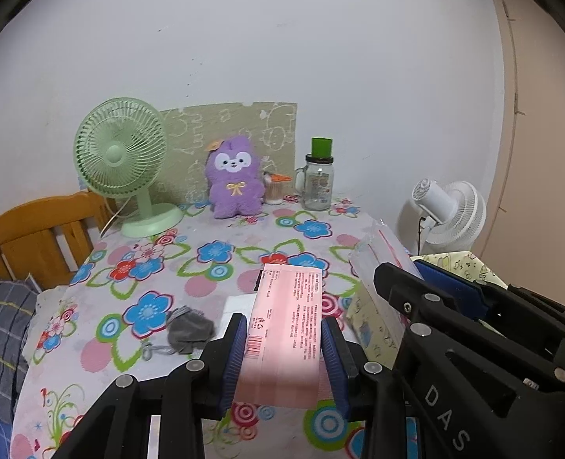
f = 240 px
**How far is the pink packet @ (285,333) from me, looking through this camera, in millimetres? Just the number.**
115

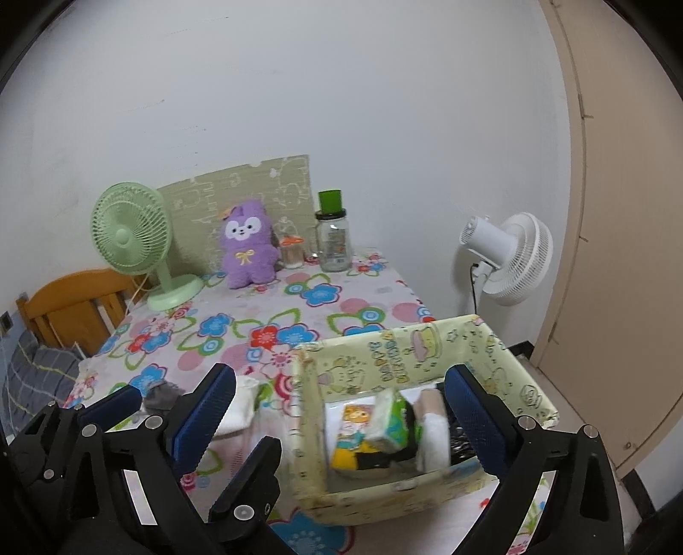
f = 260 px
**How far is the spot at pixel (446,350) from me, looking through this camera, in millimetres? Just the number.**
264

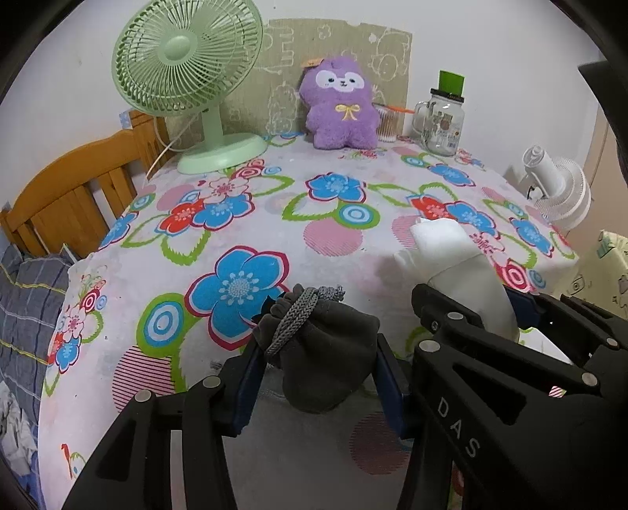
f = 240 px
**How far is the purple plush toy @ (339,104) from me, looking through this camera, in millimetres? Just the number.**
341

